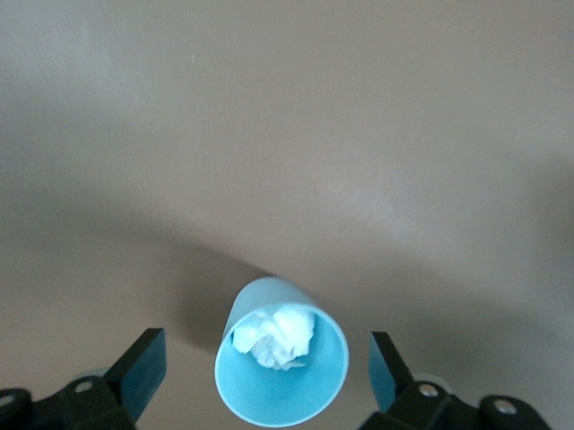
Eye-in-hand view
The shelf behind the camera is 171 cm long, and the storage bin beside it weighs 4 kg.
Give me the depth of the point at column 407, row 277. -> The range from the camera to the point at column 407, row 277 is 28.4 cm.
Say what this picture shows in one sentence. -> A light blue cup holding a crumpled white material sits on a plain surface between the two fingers of a gripper.
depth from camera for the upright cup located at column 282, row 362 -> From the lens, the upright cup located at column 282, row 362 is about 23.9 cm away.
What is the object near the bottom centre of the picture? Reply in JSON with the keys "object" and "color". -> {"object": "cup", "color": "light blue"}
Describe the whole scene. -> A light blue cup stands on a plain greyish-beige surface, with a crumpled white piece of what looks like tissue or paper inside it. Two dark gripper fingers with blue inner faces reach in from the bottom corners, one on each side of the cup. Soft shadows fall across the otherwise empty surface.
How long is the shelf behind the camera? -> 171 cm
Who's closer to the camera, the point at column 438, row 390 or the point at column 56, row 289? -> Depth-wise, of the point at column 438, row 390 and the point at column 56, row 289, the nearer is the point at column 438, row 390.
